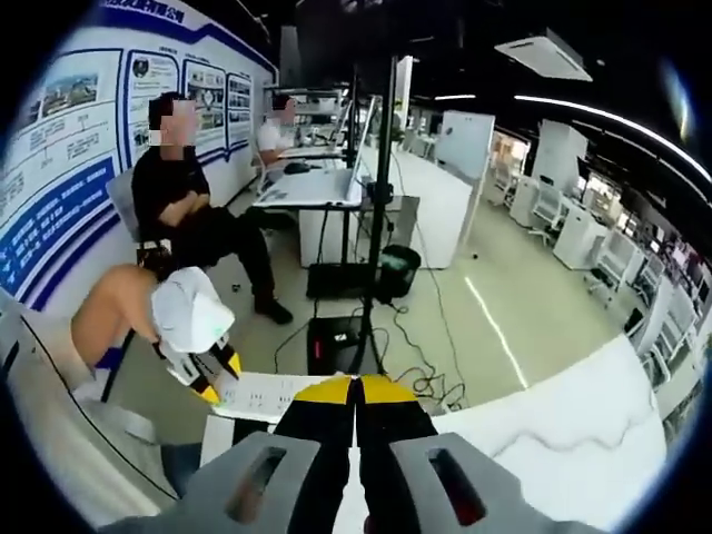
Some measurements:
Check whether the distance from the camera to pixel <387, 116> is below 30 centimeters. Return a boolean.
false
